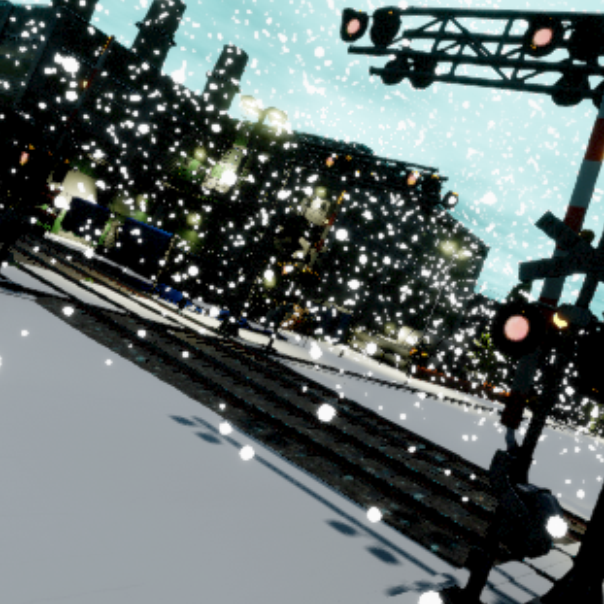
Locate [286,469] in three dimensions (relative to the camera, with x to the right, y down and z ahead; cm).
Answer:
(-20, 302, 1155)

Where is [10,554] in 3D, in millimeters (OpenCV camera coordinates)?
(-2478, 2206, 6014)

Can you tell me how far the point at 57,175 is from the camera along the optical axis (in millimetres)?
18937

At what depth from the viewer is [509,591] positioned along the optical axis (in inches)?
334

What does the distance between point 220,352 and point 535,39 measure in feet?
50.3

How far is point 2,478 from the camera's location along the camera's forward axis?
7.42 metres

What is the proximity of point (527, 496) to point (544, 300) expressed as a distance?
2.44 meters

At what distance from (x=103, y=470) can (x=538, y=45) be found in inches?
352

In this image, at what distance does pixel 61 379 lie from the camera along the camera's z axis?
12.1m

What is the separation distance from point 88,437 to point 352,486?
15.5 feet

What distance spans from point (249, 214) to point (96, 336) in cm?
3348

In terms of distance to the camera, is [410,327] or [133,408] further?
[410,327]

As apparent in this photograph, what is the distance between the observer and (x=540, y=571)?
9625mm

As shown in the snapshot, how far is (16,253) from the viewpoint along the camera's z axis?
26.9 m

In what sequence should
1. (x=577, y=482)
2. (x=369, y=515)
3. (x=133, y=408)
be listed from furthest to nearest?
(x=577, y=482), (x=133, y=408), (x=369, y=515)

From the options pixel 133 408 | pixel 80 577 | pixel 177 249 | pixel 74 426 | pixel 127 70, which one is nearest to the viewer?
pixel 80 577

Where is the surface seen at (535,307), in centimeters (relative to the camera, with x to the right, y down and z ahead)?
(296, 7, 748)

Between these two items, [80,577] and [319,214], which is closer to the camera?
[80,577]

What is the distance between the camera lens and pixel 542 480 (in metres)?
21.5

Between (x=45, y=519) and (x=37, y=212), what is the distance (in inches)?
1443

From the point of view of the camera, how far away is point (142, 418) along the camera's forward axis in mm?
11515

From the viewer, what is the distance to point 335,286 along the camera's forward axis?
49.8 meters

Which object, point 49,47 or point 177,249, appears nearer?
point 177,249
